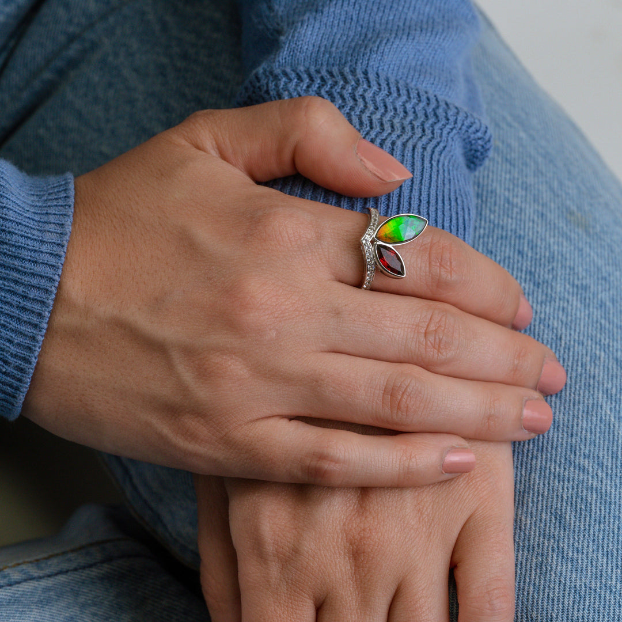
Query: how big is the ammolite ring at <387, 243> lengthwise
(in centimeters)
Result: 2.6 centimetres
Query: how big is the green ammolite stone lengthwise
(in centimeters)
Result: 1.6 centimetres
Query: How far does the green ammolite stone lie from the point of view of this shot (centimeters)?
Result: 27.0 centimetres
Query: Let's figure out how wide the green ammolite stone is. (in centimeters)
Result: 0.8 centimetres
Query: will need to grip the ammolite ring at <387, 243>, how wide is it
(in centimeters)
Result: 1.7 centimetres
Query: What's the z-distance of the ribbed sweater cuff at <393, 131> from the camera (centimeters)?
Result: 29.4 centimetres
